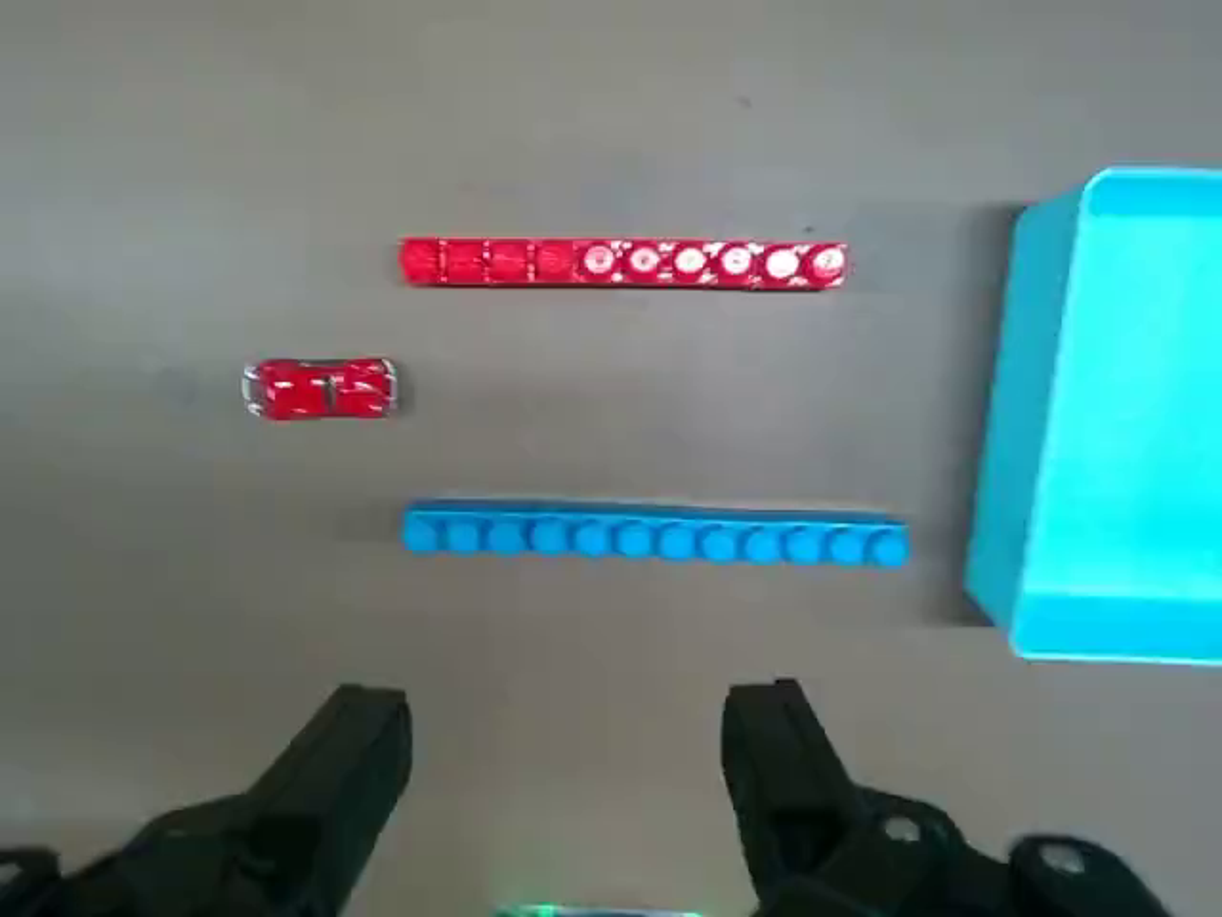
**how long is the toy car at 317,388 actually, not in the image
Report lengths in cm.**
12.2 cm

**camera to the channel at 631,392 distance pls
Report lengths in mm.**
571 mm

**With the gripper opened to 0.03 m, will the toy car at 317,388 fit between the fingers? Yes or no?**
no

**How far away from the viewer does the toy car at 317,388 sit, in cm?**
54.4 cm

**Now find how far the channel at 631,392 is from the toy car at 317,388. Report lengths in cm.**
23.3 cm

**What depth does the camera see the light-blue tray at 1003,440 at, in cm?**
54.0 cm

